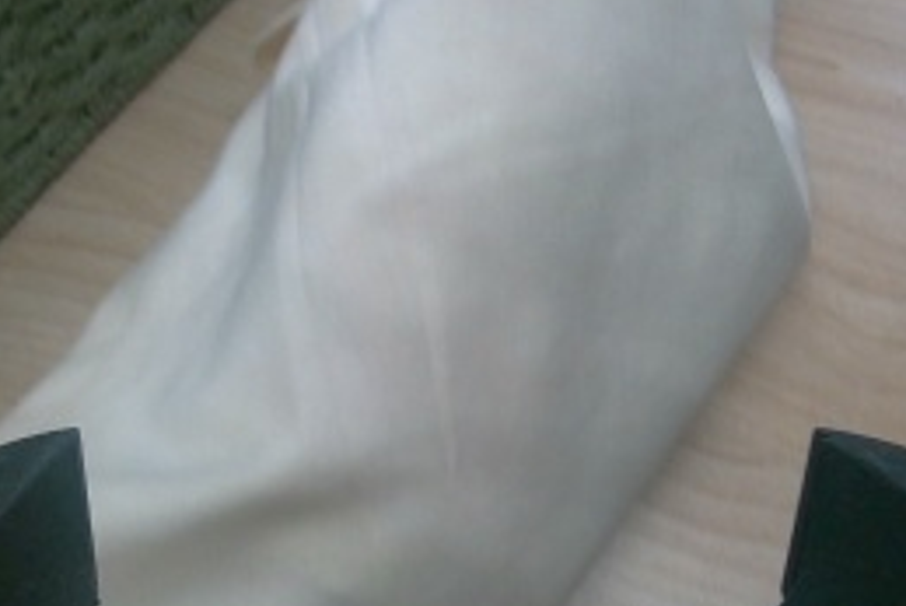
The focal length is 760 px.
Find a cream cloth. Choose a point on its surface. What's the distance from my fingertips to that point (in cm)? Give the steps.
Where the fingertips would meet: at (433, 450), depth: about 11.2 cm
Cream cloth: at (383, 383), depth: about 13.2 cm
Ahead = object depth - fingertip depth = 13.2 - 11.2 = 2.0 cm
Right of the fingertips: about -0.7 cm
Down from the fingertips: about -1.0 cm
Distance = sqrt(ahead^2 + right^2 + down^2) = sqrt(2.0^2 + (-0.7)^2 + (-1.0)^2) = 2.3 cm
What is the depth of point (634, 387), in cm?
15.4
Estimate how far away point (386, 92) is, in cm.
13.8
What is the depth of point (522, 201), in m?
0.138
